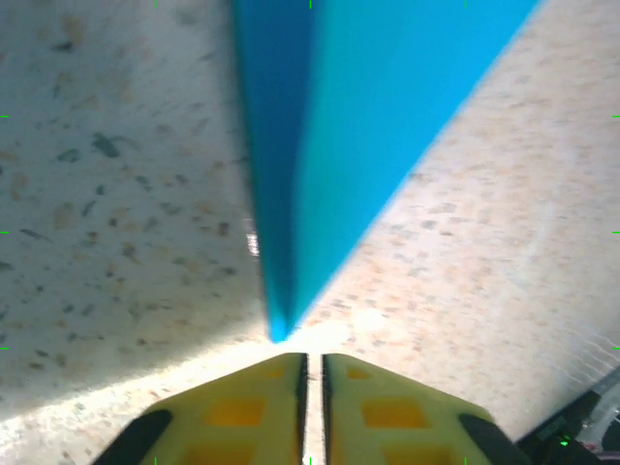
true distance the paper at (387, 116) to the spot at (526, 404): 29 cm
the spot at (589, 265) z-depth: 23 cm
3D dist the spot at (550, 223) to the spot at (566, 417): 30 cm
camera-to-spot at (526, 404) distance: 29 cm
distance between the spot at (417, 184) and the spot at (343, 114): 4 cm
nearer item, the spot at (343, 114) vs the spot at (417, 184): the spot at (343, 114)
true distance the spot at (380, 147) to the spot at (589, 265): 21 cm
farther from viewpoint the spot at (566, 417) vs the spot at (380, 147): the spot at (566, 417)
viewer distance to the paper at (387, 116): 10 cm
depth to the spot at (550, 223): 18 cm
